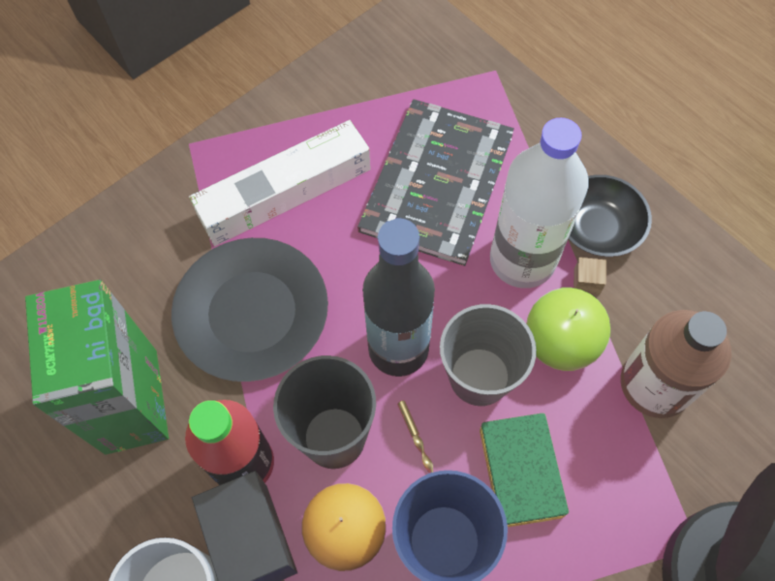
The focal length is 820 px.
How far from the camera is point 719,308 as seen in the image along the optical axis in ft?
2.672

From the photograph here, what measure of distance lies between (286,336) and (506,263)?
0.227 metres

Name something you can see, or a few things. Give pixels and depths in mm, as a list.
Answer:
- bowl (610, 217): 854 mm
- bottle (676, 362): 675 mm

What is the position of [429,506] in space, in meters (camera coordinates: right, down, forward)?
(0.037, 0.192, 0.724)

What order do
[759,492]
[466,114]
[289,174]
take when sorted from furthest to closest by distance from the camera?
[466,114], [289,174], [759,492]

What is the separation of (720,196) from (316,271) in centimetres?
137.4

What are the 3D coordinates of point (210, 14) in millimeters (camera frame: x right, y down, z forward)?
(-448, -700, 2065)

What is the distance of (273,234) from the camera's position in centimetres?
85.5

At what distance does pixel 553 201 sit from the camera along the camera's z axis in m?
0.680

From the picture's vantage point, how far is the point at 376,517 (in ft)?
2.234

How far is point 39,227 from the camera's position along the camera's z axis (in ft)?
6.155

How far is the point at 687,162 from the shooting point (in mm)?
1926

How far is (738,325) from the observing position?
0.807 metres

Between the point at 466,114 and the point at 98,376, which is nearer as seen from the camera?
the point at 98,376

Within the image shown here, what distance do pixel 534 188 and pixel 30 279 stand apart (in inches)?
20.43

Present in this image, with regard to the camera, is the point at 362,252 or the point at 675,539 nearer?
the point at 675,539

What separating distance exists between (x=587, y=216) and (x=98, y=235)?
20.23 inches

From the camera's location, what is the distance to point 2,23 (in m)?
2.128
